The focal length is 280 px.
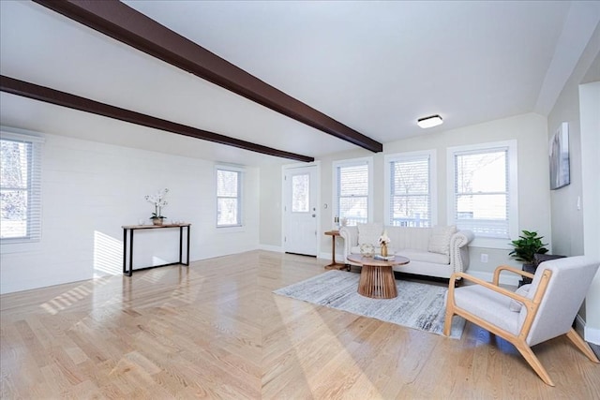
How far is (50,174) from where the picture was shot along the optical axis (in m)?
4.09

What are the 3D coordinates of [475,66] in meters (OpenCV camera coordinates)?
(1.63, -1.24, 2.57)

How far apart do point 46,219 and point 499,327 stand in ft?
18.3

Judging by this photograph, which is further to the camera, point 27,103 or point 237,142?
point 237,142

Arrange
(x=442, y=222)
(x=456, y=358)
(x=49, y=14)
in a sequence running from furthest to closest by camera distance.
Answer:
1. (x=442, y=222)
2. (x=456, y=358)
3. (x=49, y=14)

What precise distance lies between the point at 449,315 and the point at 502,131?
10.5ft

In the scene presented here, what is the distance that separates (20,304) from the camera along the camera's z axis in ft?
10.6

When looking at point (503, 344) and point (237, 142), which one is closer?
point (503, 344)

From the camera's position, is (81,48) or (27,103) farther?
(27,103)

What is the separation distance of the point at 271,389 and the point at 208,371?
502 millimetres

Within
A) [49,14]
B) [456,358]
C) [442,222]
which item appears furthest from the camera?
[442,222]

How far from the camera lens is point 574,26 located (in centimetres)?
202

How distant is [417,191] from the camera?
495cm

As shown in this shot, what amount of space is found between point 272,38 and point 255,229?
577 centimetres

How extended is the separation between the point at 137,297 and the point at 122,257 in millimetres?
1663

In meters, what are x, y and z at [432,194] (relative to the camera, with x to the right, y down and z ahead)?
(2.27, -0.10, 4.75)

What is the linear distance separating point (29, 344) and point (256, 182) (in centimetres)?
555

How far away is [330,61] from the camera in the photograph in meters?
2.42

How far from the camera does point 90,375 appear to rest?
1888mm

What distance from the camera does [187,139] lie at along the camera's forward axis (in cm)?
455

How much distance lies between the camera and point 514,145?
4082 mm

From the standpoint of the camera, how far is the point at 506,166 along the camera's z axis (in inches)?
164

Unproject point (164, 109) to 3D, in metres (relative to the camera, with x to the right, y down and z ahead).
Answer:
(-1.61, -1.08, 3.31)
